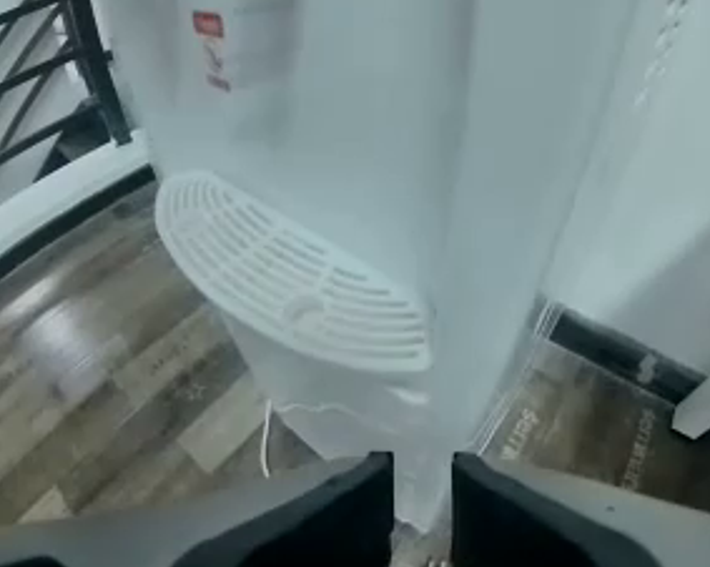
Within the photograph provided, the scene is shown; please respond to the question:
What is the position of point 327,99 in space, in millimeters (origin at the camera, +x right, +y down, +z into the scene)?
(-13, -74, 144)

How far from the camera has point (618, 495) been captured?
0.229ft

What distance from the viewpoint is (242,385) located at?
67.1cm

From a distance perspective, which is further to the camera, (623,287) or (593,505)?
(623,287)

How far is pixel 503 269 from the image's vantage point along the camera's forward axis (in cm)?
10.4

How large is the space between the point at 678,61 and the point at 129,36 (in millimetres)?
520

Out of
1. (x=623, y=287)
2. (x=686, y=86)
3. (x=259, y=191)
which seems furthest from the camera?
(x=623, y=287)

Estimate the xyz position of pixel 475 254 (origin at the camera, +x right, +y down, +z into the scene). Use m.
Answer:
(0.036, -0.009, 0.109)

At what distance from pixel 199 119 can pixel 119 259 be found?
87.5 cm

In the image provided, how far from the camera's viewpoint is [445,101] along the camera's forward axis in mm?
106

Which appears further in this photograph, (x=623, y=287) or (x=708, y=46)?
(x=623, y=287)

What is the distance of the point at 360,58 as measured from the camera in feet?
0.394

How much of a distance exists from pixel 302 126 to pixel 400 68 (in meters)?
0.066

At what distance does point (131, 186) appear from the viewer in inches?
45.94

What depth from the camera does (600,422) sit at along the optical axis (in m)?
0.541

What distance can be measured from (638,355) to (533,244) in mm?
640

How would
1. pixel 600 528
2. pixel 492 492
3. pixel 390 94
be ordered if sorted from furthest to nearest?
pixel 390 94 > pixel 492 492 > pixel 600 528

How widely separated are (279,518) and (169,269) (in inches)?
36.80

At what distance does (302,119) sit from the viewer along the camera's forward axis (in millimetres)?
163

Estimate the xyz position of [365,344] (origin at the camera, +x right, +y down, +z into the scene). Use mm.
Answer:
(4, 27, 167)

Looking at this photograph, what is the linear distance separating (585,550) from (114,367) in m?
0.854

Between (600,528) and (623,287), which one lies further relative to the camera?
(623,287)

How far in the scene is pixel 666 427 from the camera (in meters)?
0.509
